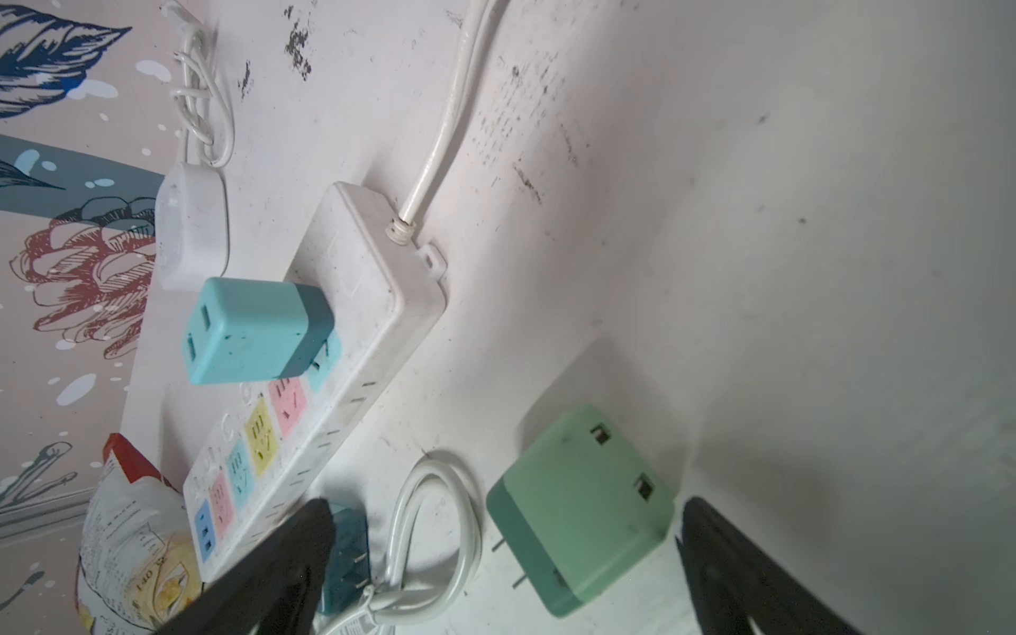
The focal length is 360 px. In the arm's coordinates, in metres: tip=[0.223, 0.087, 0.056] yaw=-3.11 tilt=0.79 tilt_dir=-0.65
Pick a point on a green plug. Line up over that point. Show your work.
Green plug: at (580, 506)
Where the gripper would land: (540, 487)
Error right in the image ≈ 0.012 m
Error up in the image ≈ -0.001 m
Image right, in the arm's axes = (cos(yaw), sin(yaw)) = (cos(-3.11), sin(-3.11)) = (-1.000, -0.032)
Image up, in the arm's axes = (-sin(yaw), cos(yaw)) = (0.032, -1.000)
Move = error right × image right + error up × image up = 0.012 × (-1.000, -0.032) + (-0.001) × (0.032, -1.000) = (-0.012, 0.001) m
New position = tip + move = (0.223, 0.087) + (-0.012, 0.001) = (0.211, 0.088) m
Distance to move = √((-0.012)² + 0.001²) = 0.012 m
Lined up already (within 0.02 m)? 0.012 < 0.02, so yes
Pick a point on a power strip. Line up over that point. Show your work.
Power strip: at (277, 437)
Where the gripper would land: (540, 487)
Error right in the image ≈ -0.168 m
Error up in the image ≈ -0.016 m (as if seen from straight overhead; perspective puts the point's pixel above the landing spot)
Image right, in the arm's axes = (cos(yaw), sin(yaw)) = (cos(-3.11), sin(-3.11)) = (-1.000, -0.032)
Image up, in the arm's axes = (-sin(yaw), cos(yaw)) = (0.032, -1.000)
Move = error right × image right + error up × image up = -0.168 × (-1.000, -0.032) + (-0.016) × (0.032, -1.000) = (0.167, 0.021) m
New position = tip + move = (0.223, 0.087) + (0.167, 0.021) = (0.390, 0.108) m
Distance to move = √(0.167² + 0.021²) = 0.168 m
Lined up already (within 0.02 m)? 0.168 ≥ 0.02, so no
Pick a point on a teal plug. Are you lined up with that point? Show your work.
Teal plug: at (259, 327)
Where the gripper would land: (540, 487)
Error right in the image ≈ -0.108 m
Error up in the image ≈ 0.044 m
Image right, in the arm's axes = (cos(yaw), sin(yaw)) = (cos(-3.11), sin(-3.11)) = (-1.000, -0.032)
Image up, in the arm's axes = (-sin(yaw), cos(yaw)) = (0.032, -1.000)
Move = error right × image right + error up × image up = -0.108 × (-1.000, -0.032) + 0.044 × (0.032, -1.000) = (0.109, -0.041) m
New position = tip + move = (0.223, 0.087) + (0.109, -0.041) = (0.332, 0.046) m
Distance to move = √(0.109² + (-0.041)²) = 0.116 m
Lined up (within 0.02 m)? 0.116 ≥ 0.02, so no
